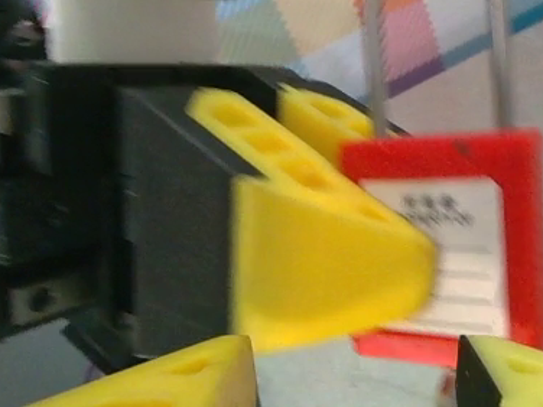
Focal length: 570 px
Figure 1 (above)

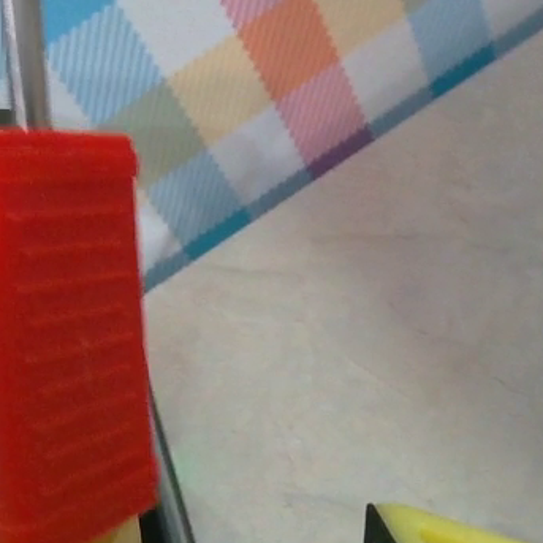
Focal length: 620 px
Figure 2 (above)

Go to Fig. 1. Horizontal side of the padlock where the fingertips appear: left
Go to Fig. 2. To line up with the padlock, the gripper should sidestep left.
